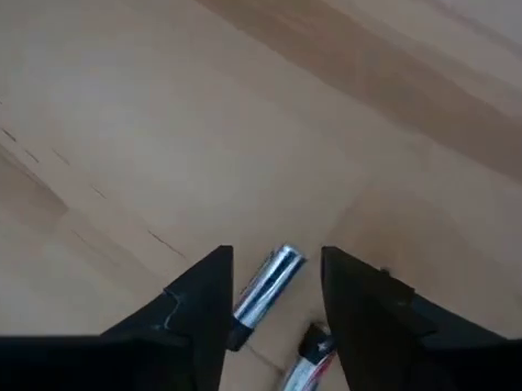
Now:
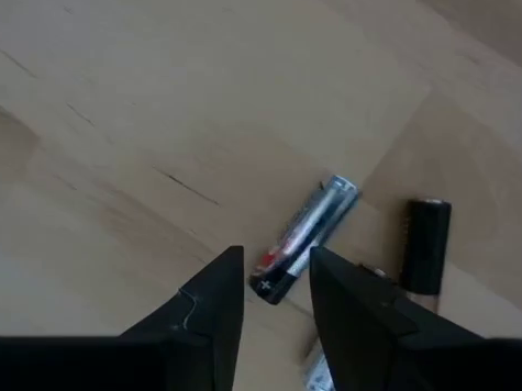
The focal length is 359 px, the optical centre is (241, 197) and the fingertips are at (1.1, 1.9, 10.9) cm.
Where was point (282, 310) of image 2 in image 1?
[244, 356]
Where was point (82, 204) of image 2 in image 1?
[93, 257]
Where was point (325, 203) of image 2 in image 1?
[276, 265]
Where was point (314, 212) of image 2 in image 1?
[266, 273]
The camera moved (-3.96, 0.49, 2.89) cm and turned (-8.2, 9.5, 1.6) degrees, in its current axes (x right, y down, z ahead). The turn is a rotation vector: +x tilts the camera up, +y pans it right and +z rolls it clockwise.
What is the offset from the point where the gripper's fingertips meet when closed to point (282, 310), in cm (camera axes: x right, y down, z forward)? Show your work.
Same point in image 1: (244, 356)
Lens distortion: small
Corrected for the turn = (244, 356) rotated by (8.2, -9.5, -1.6) degrees = (189, 300)
Disparity in x = 189 - 282 = -93 px
Pixels from centre = 189 - 241 = -52 px
Depth = (focal length × move right - pixels from centre × move ahead) / disparity = (359 × (-3.96) - (-52) × 2.89) / (-93) = (-1421.64 - (-150.28)) / (-93) = -1271.36 / (-93) = 13.7 cm
Right of the camera = (x - centre x) × depth / focal length = (282 - 241) × 13.7 / 359 = 1.6 cm
Down from the camera = (y - centre y) × depth / focal length = (310 - 197) × 13.7 / 359 = 4.3 cm
From the fingertips = (right, down, depth) - fingertips = (1.6, 4.3, 13.7) - (1.1, 1.9, 10.9) = (0.5, 2.4, 2.8) cm
Is that point where the fingertips would close? no
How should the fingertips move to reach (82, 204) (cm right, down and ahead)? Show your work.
Same point in image 1: (93, 257)
Lens distortion: small
Corrected for the turn = (93, 257) rotated by (8.2, -9.5, -1.6) degrees = (22, 213)
Disparity in x = 22 - 82 = -60 px
Pixels from centre = 22 - 241 = -219 px
Depth = (focal length × move right - pixels from centre × move ahead) / disparity = (359 × (-3.96) - (-219) × 2.89) / (-60) = (-1421.64 - (-632.91)) / (-60) = -788.73 / (-60) = 13.1 cm
Right of the camera = (x - centre x) × depth / focal length = (82 - 241) × 13.1 / 359 = -5.8 cm
Down from the camera = (y - centre y) × depth / focal length = (204 - 197) × 13.1 / 359 = 0.3 cm
From the fingertips = (right, down, depth) - fingertips = (-5.8, 0.3, 13.1) - (1.1, 1.9, 10.9) = (-6.9, -1.6, 2.2) cm
Is that point where the fingertips would close? no
